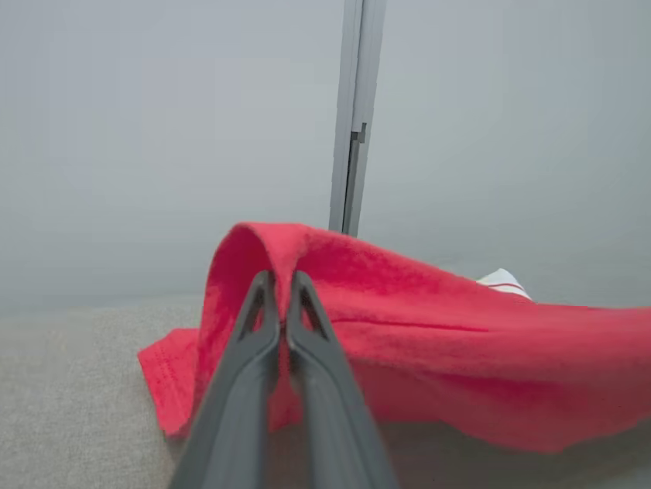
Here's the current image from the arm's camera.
Input: How much further from the camera does the spot at (524, 205) appear to be than the spot at (240, 36)? Use a full sentence.
Output: Behind the spot at (240, 36), at a greater camera distance, sits the spot at (524, 205), by 319 mm.
Input: Say how far the spot at (142, 1) is from the spot at (621, 297). Use a full sentence.
Output: A straight line from the spot at (142, 1) to the spot at (621, 297) would be 705 mm long.
Input: Any idea how far the spot at (45, 328) is from the spot at (591, 194)? Use a full sentence.
Output: The vector from the spot at (45, 328) to the spot at (591, 194) has a length of 1080 mm.
Input: How much more distant than the spot at (621, 297) is the spot at (591, 194)? Use a full sentence.
Output: The additional distance from the camera to the spot at (591, 194), beyond the spot at (621, 297), is 479 mm.
